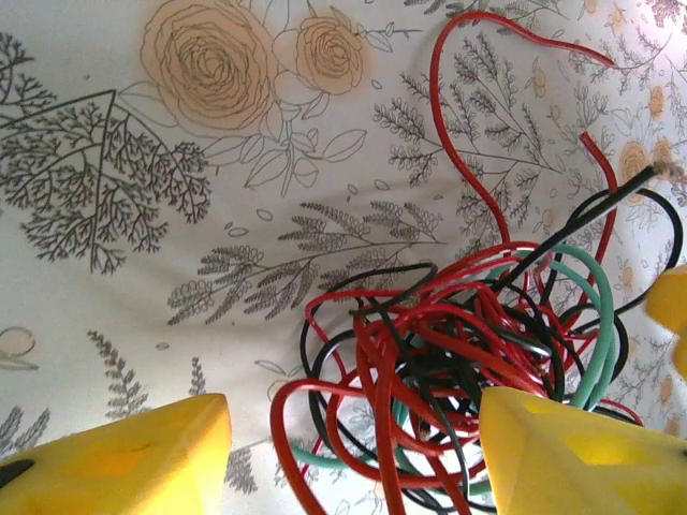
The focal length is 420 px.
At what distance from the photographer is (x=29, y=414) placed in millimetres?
102

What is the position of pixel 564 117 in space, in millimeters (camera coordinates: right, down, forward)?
(114, -74, 218)

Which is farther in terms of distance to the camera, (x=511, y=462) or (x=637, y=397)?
(x=637, y=397)

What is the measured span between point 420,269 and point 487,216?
46 mm

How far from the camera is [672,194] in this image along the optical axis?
11.52 inches

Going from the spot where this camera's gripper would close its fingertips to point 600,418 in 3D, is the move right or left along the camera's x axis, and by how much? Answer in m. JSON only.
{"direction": "right", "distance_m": 0.044}

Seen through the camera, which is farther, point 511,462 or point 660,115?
point 660,115

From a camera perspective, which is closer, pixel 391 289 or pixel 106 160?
pixel 106 160

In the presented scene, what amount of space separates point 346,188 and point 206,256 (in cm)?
5.4

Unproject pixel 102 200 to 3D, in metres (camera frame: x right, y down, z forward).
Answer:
(-0.064, -0.015, 0.109)

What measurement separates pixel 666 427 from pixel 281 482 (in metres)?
0.31

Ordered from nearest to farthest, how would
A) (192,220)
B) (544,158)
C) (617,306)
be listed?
(192,220) → (544,158) → (617,306)

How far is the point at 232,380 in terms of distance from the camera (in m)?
0.13

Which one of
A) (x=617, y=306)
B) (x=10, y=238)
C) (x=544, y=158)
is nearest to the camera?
(x=10, y=238)

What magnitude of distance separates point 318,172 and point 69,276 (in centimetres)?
7.9

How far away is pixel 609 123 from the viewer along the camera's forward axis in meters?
0.24

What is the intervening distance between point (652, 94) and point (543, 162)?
0.13 m

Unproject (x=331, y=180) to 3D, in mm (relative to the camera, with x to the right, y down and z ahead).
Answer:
(-6, -27, 145)

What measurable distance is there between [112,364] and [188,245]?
0.04 meters

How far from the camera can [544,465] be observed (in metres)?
0.06

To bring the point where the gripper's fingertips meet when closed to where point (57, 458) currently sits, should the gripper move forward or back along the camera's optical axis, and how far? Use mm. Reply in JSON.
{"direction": "back", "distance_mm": 28}

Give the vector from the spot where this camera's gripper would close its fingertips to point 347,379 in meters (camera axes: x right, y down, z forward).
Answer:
(-0.002, 0.008, 0.053)

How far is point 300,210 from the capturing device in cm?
13.9

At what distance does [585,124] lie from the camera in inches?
9.04

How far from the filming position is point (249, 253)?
131 mm

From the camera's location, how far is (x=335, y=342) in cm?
14.5

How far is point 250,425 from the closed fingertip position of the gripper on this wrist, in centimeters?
5.5
